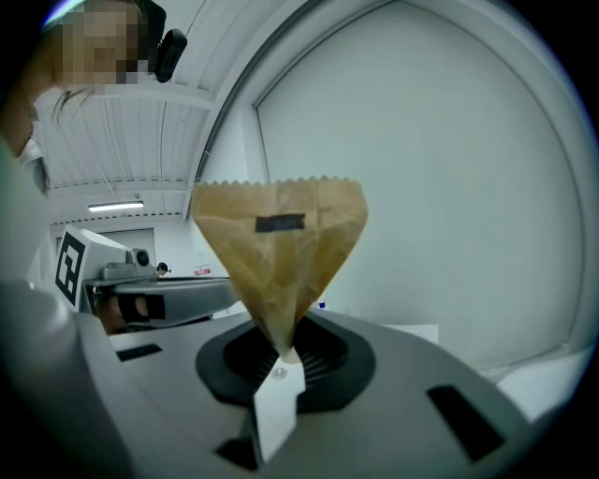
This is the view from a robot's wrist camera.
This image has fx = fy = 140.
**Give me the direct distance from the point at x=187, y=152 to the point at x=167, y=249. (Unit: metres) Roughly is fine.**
~2.5 meters

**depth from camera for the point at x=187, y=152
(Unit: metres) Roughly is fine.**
~1.5 meters

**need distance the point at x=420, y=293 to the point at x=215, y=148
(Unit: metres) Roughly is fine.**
~2.0 meters

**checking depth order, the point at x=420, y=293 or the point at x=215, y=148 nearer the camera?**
the point at x=420, y=293

